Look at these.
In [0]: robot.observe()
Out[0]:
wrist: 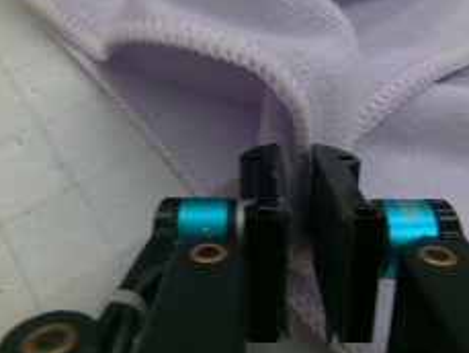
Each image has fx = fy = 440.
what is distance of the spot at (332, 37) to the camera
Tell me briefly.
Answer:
About 0.102 m.
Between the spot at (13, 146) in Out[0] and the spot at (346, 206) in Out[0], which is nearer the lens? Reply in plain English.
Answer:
The spot at (346, 206) in Out[0], by the look of it.
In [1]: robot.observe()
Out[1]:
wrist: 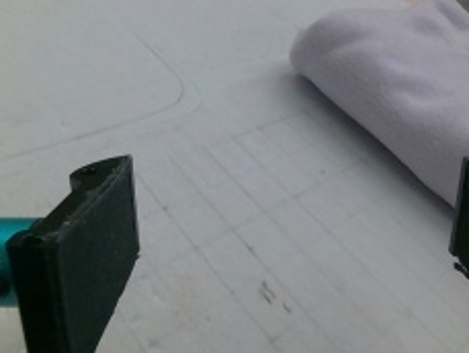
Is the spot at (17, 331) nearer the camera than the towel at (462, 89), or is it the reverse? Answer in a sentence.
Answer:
I'd say the spot at (17, 331).
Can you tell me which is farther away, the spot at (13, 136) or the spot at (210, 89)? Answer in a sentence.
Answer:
The spot at (210, 89) is the farther one.
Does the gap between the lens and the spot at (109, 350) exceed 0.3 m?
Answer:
no
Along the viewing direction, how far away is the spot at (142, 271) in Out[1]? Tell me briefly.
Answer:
0.168 m or so.
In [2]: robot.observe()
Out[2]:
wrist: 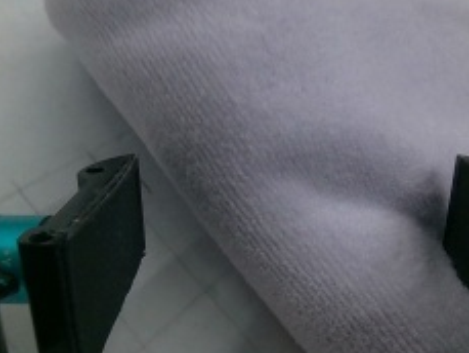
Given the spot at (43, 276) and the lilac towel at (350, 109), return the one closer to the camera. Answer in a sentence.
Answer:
The spot at (43, 276) is in front.
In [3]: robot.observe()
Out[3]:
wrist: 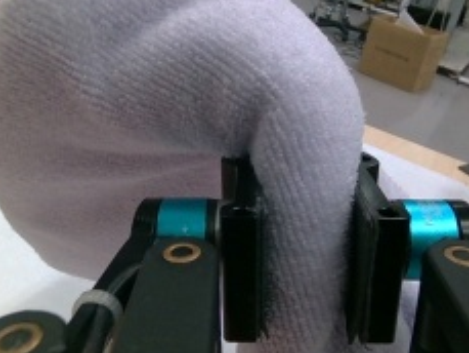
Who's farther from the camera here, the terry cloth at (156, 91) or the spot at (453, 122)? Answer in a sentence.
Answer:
I think the spot at (453, 122).
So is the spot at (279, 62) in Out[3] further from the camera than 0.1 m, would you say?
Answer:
no
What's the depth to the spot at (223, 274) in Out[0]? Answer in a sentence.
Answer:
I'd say 0.065 m.
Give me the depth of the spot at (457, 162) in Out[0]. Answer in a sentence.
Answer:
Its depth is about 0.112 m.
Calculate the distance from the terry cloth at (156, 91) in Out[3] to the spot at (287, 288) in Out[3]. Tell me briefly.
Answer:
0.044 m
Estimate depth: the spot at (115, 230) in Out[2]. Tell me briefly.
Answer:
0.080 m.
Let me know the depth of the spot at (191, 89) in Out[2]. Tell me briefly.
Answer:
Estimated at 0.082 m.
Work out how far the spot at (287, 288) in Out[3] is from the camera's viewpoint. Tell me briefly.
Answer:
Somewhere near 0.083 m.
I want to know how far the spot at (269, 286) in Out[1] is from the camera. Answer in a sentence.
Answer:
The spot at (269, 286) in Out[1] sits about 0.176 m away.
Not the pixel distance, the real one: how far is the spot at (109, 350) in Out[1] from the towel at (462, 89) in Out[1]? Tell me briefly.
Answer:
Estimated: 0.224 m.
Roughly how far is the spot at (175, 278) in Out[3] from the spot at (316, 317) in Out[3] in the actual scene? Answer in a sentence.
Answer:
It comes to 0.033 m.
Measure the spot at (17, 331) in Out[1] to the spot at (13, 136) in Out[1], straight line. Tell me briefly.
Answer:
Approximately 0.097 m.
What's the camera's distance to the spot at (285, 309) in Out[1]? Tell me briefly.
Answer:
0.171 m from the camera.
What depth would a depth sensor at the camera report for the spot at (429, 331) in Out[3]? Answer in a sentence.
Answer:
It's about 0.072 m away.
